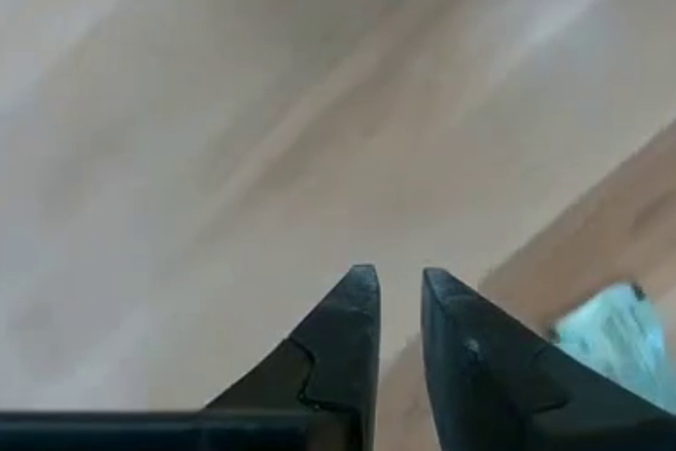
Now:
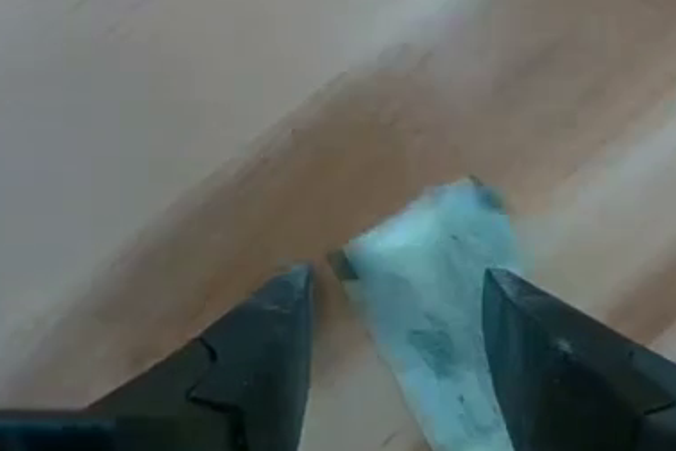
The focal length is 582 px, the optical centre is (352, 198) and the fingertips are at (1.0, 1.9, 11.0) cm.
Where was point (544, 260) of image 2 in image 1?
[673, 329]
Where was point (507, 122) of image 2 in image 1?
[649, 247]
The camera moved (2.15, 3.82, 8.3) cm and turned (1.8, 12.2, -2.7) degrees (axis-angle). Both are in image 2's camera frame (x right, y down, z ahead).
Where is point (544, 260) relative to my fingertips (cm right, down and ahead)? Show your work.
Match in image 1: (673, 329)
Lens distortion: small
Corrected for the turn = (673, 329) rotated by (-1.8, -12.2, 2.7) degrees = (522, 347)
Shift in y = 347 - 260 = 87 px
Pixels from centre = 347 - 198 = 149 px
Depth = (focal length × move down - pixels from centre × move ahead) / shift = (582 × 3.82 - 149 × 8.3) / 87 = (2223.24 - 1236.7) / 87 = 986.54 / 87 = 11.3 cm
Right of the camera = (x - centre x) × depth / focal length = (544 - 352) × 11.3 / 582 = 3.7 cm
Down from the camera = (y - centre y) × depth / focal length = (260 - 198) × 11.3 / 582 = 1.2 cm
Offset = (right, down, depth) - fingertips = (3.7, 1.2, 11.3) - (1.0, 1.9, 11.0) = (2.7, -0.7, 0.3) cm
Would the fingertips close on that exact spot? maybe
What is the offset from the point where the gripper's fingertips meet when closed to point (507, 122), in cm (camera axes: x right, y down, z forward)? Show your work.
Match in image 1: (649, 247)
Lens distortion: small
Corrected for the turn = (649, 247) rotated by (-1.8, -12.2, 2.7) degrees = (504, 271)
Shift in y = 271 - 122 = 149 px
Pixels from centre = 271 - 198 = 73 px
Depth = (focal length × move down - pixels from centre × move ahead) / shift = (582 × 3.82 - 73 × 8.3) / 149 = (2223.24 - 605.9) / 149 = 1617.34 / 149 = 10.9 cm
Right of the camera = (x - centre x) × depth / focal length = (507 - 352) × 10.9 / 582 = 2.9 cm
Down from the camera = (y - centre y) × depth / focal length = (122 - 198) × 10.9 / 582 = -1.4 cm
Offset = (right, down, depth) - fingertips = (2.9, -1.4, 10.9) - (1.0, 1.9, 11.0) = (1.9, -3.3, -0.1) cm
Would the fingertips close on that exact spot? no
